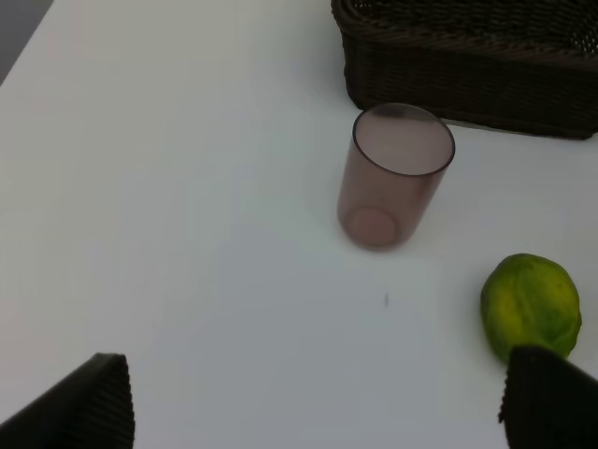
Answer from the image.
Quick one: lateral offset from the jaws to the mauve cup in cm?
6.8 to the right

From the wrist cam's point of view, where is the dark brown basket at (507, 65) relative to the gripper's aim, horizontally and vertically in cm?
16.2 to the right, 1.7 up

Robot self-check: advance 40 cm in gripper direction; still short of the mauve cup?
no

How far does the green fruit sit to either side of the jaws in cm?
14.1 to the right

Suppose you drive the end effector forward by 50 cm. Would you still come up short of the green fruit?
no

